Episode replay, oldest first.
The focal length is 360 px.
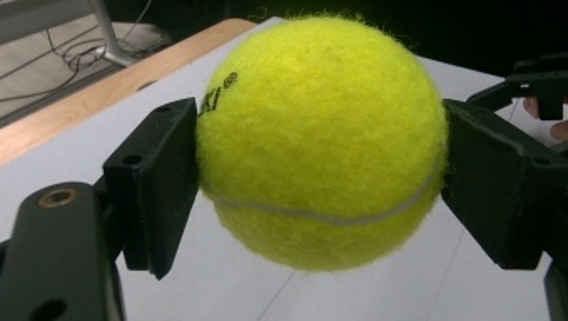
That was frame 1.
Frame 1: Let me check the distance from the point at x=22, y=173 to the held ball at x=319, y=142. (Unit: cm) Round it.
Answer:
37
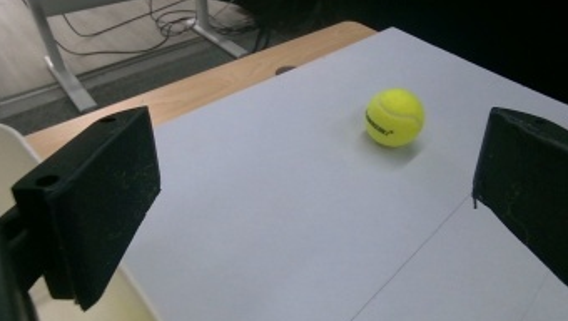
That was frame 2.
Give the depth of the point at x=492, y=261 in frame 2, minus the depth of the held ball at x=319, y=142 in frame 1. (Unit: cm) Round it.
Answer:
24
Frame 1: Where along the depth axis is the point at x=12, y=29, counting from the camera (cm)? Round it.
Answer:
155
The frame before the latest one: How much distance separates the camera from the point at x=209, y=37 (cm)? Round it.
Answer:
62
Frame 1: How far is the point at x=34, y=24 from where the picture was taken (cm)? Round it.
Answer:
161
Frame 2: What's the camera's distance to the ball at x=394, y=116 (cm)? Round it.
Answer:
39
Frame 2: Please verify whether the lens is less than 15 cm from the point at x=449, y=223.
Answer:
no
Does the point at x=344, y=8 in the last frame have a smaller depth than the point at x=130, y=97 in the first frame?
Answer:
no
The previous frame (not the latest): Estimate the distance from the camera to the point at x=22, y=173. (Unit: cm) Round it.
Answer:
35
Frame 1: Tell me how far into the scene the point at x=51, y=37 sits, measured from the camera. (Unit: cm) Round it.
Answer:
222
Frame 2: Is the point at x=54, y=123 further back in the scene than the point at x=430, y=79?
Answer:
yes
